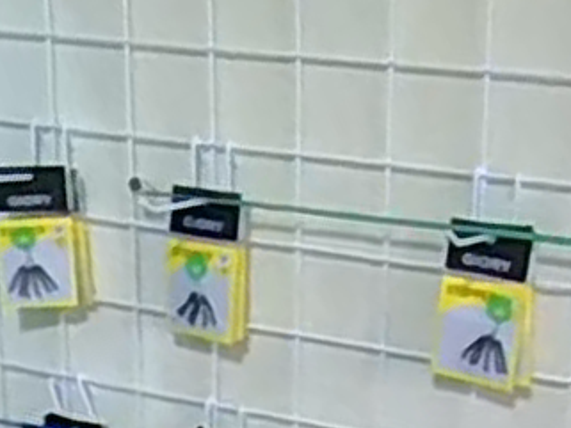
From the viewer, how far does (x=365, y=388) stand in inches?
28.84

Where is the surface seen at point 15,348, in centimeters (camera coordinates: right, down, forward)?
(-18.6, 9.3, 83.9)

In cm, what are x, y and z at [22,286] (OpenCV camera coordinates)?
(-17.0, 4.7, 78.6)

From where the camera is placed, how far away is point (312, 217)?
716 mm

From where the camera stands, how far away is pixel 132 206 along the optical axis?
769 mm

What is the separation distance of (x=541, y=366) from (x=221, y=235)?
207 mm

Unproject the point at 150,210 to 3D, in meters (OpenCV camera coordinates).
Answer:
(-0.085, -0.002, 0.757)

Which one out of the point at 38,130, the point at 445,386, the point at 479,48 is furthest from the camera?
the point at 38,130

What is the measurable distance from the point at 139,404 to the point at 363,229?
8.35 inches

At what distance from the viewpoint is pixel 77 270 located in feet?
2.559

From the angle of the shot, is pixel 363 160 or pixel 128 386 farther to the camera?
pixel 128 386

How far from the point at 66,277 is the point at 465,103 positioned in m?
0.289

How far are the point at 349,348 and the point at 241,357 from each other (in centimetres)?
7.7

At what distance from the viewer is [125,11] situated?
2.420ft

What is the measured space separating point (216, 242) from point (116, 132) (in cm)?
10.1

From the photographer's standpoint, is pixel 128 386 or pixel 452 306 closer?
pixel 452 306

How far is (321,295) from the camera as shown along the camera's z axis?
0.730m

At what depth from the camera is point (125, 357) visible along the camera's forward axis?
80.1cm

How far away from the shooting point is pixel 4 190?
2.519 ft

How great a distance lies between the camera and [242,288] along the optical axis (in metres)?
0.734

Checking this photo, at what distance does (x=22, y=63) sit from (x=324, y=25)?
21.4 centimetres

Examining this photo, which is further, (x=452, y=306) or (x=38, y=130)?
(x=38, y=130)

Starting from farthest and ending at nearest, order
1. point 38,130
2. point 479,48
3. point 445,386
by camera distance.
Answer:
1. point 38,130
2. point 445,386
3. point 479,48
